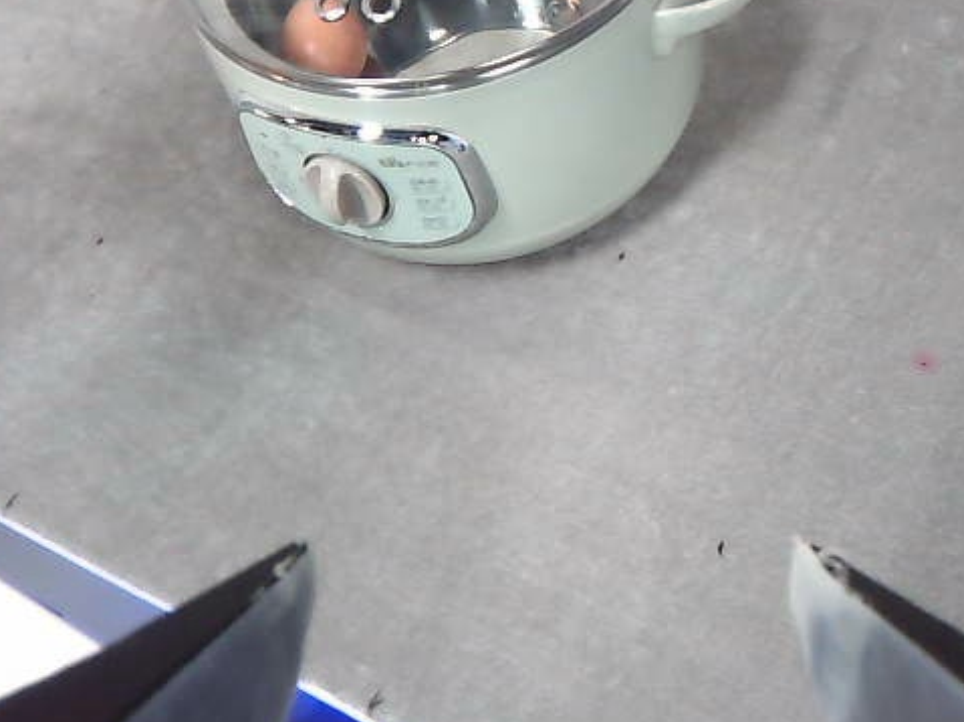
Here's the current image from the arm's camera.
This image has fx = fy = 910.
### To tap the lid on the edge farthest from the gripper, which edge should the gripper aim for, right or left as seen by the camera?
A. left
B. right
A. left

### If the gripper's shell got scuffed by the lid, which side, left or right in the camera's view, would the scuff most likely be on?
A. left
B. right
A. left

